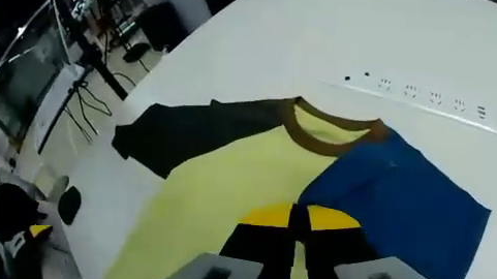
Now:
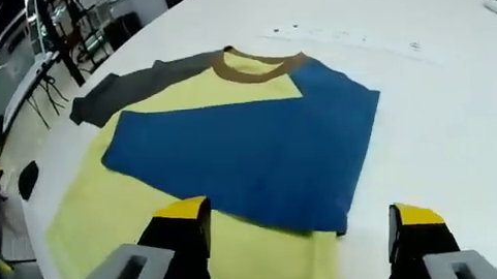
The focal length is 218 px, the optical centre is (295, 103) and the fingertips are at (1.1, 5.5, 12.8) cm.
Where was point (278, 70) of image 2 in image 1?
[358, 142]
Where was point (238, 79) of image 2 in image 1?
[315, 148]
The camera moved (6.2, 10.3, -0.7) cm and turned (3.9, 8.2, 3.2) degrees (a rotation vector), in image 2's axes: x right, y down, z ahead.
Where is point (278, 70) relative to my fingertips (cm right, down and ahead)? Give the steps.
Same point in image 1: (358, 142)
Lens distortion: small
With the camera's turn undone = (358, 142) rotated by (-3.9, -8.2, -3.2) degrees = (328, 153)
Disparity in y = 153 - 70 = 83 px
Pixels from centre = 153 - 103 = 50 px
Depth = (focal length * move down - pixels from centre * move ahead) / disparity = (218 * 10.3 - 50 * (-0.7)) / 83 = (2245.4 - (-35)) / 83 = 2280.4 / 83 = 27.5 cm
Right of the camera = (x - centre x) * depth / focal length = (278 - 295) * 27.5 / 218 = -2.1 cm
Down from the camera = (y - centre y) * depth / focal length = (70 - 103) * 27.5 / 218 = -4.2 cm
Offset = (right, down, depth) - fingertips = (-2.1, -4.2, 27.5) - (1.1, 5.5, 12.8) = (-3.2, -9.7, 14.7) cm
Between the fingers? no
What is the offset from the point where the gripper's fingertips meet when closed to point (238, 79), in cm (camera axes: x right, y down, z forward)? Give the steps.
Same point in image 1: (315, 148)
Lens distortion: small
With the camera's turn undone = (315, 148) rotated by (-3.9, -8.2, -3.2) degrees = (287, 163)
Disparity in y = 163 - 79 = 84 px
Pixels from centre = 163 - 103 = 60 px
Depth = (focal length * move down - pixels from centre * move ahead) / disparity = (218 * 10.3 - 60 * (-0.7)) / 84 = (2245.4 - (-42)) / 84 = 2287.4 / 84 = 27.2 cm
Right of the camera ~ -7.3 cm
Down from the camera ~ -3.1 cm
Offset = (right, down, depth) - fingertips = (-7.3, -3.1, 27.2) - (1.1, 5.5, 12.8) = (-8.4, -8.6, 14.4) cm
Between the fingers? no
